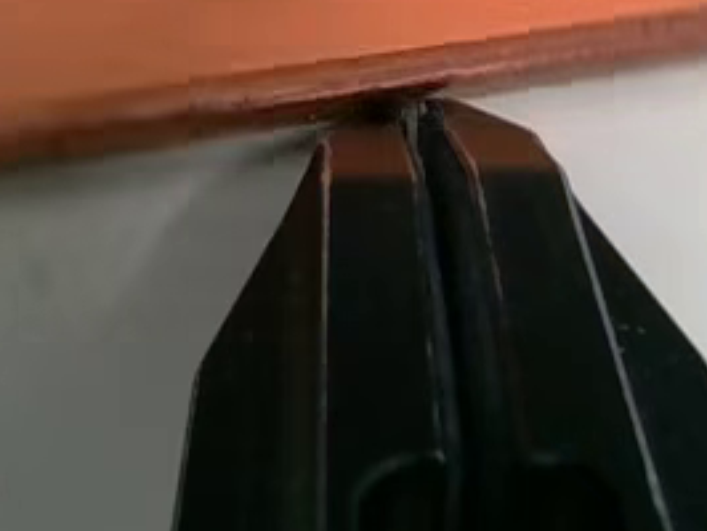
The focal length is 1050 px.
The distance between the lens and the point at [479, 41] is 9.7 cm.
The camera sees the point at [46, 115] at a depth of 8.8 cm.
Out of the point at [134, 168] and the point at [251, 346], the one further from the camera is the point at [134, 168].
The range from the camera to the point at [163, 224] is 9.5 cm.
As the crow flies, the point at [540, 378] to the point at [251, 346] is 1.7 cm.
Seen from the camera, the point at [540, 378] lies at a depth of 6.2 cm.
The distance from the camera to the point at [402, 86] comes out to 9.5 cm.
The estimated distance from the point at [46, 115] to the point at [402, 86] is 3.2 cm.
